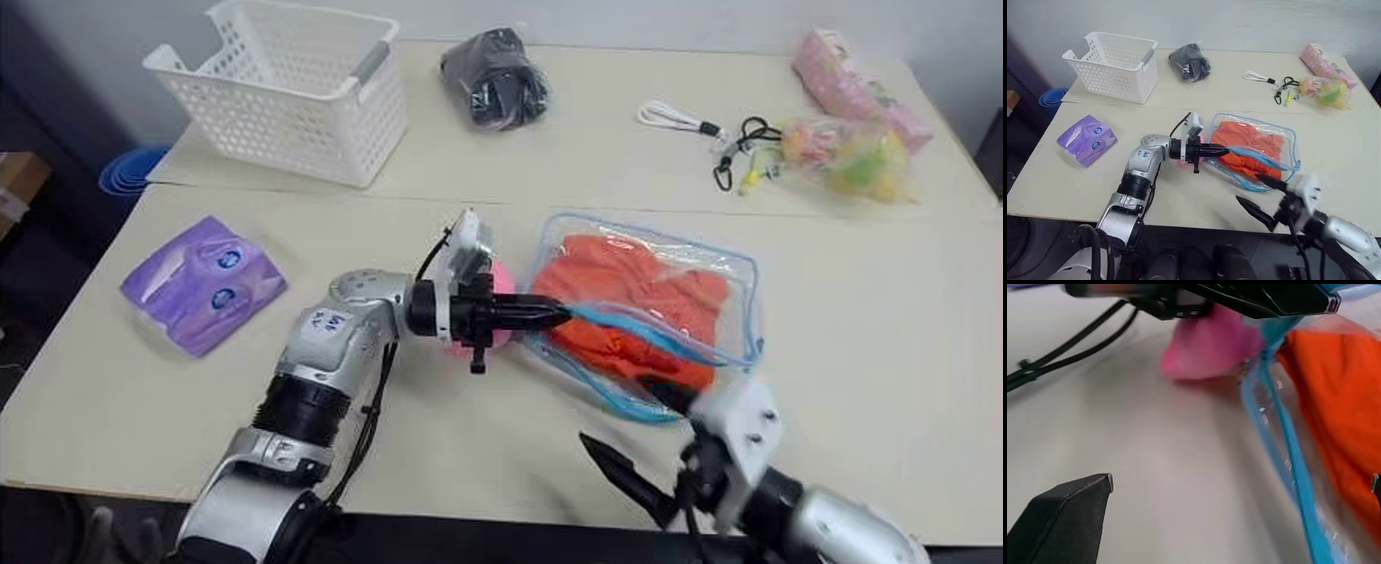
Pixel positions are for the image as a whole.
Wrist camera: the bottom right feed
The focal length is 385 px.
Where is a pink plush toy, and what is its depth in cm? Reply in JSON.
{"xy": [1209, 343], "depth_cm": 21.8}
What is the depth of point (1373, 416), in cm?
19.3
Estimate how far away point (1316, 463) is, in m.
0.202
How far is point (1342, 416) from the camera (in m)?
0.198
